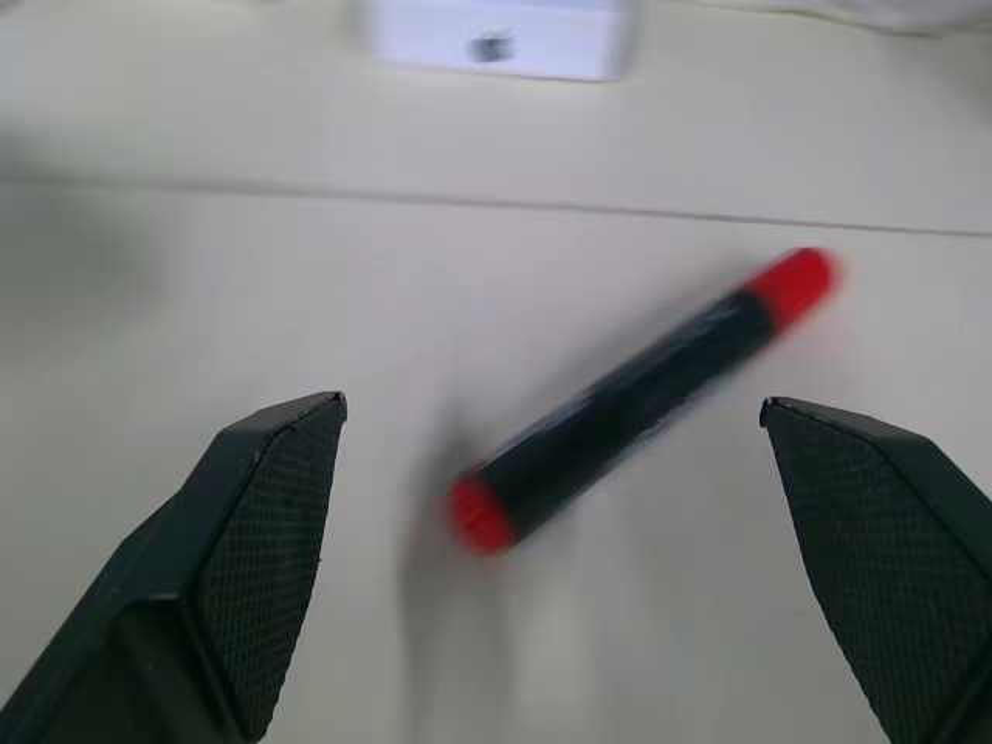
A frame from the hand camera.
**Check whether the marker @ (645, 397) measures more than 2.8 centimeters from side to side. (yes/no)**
No.

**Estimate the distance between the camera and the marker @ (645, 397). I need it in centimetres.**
14.3

